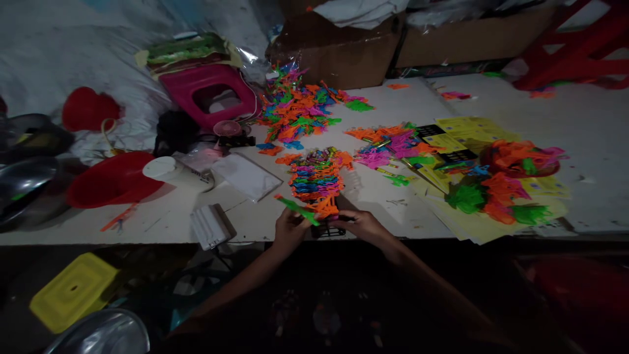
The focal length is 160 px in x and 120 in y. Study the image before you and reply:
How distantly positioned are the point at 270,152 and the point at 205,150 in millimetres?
226

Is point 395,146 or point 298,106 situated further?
point 298,106

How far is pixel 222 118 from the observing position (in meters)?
0.643

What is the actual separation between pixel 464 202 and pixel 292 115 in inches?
25.31

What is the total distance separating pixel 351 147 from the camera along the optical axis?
1.789 feet

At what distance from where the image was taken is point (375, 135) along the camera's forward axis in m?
0.533

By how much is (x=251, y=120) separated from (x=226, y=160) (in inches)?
11.47

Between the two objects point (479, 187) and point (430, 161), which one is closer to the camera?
point (479, 187)

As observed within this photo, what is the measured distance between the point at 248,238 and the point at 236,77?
2.324 ft

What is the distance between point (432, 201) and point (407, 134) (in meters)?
0.265

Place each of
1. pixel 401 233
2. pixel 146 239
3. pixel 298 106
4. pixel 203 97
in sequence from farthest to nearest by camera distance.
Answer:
1. pixel 203 97
2. pixel 298 106
3. pixel 146 239
4. pixel 401 233

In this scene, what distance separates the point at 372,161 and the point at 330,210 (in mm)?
291

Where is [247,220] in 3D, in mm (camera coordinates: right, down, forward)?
(-172, 162, 445)

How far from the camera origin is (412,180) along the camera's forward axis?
1.468 ft

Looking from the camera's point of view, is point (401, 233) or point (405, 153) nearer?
point (401, 233)

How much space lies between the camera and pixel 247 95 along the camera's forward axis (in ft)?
1.982

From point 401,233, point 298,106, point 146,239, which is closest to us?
point 401,233

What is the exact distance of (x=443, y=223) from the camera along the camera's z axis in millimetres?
373

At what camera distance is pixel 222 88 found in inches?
36.54

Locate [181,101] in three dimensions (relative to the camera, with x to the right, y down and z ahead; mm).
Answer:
(-458, -363, 563)

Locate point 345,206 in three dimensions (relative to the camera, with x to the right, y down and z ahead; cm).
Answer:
(10.4, 10.8, 42.7)

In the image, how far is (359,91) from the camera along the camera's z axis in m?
0.724

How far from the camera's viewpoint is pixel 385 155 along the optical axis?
494 mm
